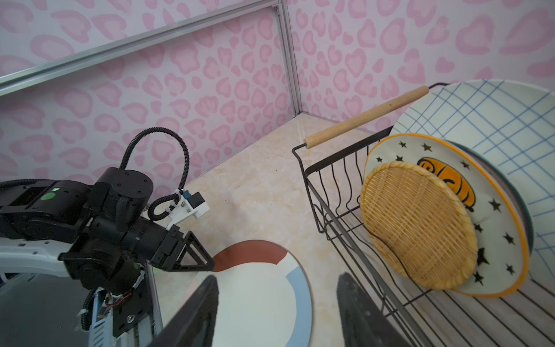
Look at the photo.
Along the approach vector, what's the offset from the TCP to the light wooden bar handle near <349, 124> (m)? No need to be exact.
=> 0.26m.
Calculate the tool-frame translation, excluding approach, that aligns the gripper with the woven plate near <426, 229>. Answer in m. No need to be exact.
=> Right by 0.22m, down by 0.10m.
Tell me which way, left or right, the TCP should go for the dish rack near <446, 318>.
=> Right.
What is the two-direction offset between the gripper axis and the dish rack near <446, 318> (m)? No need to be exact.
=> Right by 0.24m, down by 0.20m.
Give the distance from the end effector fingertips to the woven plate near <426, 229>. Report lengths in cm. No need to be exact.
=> 28cm.
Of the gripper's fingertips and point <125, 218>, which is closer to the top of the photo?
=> Point <125, 218>.
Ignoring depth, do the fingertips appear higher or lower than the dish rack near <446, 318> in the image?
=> Higher.
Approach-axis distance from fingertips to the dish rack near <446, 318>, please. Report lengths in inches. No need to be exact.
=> 4in.
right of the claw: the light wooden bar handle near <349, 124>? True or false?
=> True.
